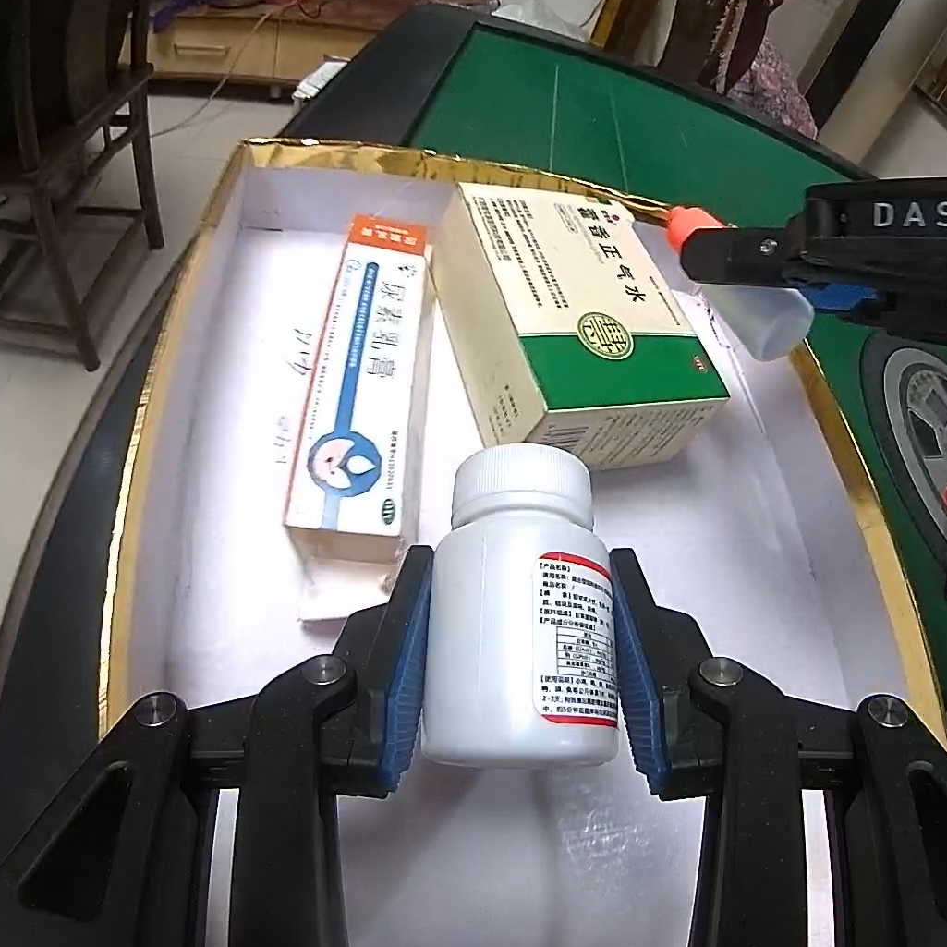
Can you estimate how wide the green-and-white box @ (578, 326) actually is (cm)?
8.0
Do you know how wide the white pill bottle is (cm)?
3.4
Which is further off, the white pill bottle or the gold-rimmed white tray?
gold-rimmed white tray
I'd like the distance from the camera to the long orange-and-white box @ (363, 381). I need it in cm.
16.4
